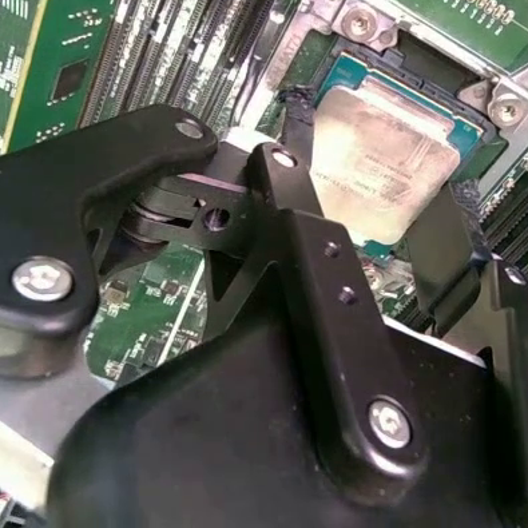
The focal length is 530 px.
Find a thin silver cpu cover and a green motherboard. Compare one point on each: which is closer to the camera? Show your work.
Thin silver cpu cover: at (382, 154), depth ≈ 14.5 cm
Green motherboard: at (68, 10), depth ≈ 11.0 cm
Depths: 11.0 < 14.5
Closer to the camera: green motherboard
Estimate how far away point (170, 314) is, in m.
0.197
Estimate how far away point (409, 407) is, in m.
0.066
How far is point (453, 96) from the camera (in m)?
0.145
